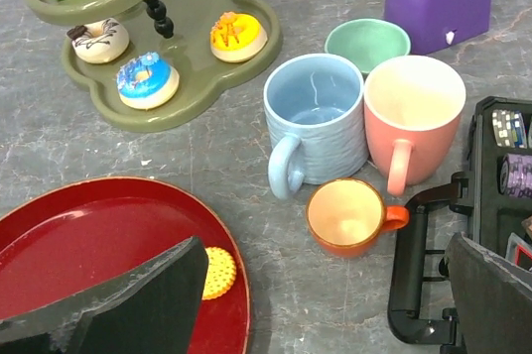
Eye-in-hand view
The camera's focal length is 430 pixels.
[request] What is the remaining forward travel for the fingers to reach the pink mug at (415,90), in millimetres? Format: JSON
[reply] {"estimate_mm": 226}
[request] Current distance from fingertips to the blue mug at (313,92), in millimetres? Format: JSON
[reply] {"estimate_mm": 305}
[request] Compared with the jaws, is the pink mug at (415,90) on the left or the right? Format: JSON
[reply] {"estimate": "right"}
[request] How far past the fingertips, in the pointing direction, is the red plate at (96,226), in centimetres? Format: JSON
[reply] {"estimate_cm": 16.5}
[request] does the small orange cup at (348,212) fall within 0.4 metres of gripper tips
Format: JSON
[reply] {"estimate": true}
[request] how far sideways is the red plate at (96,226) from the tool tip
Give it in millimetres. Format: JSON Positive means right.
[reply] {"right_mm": -231}
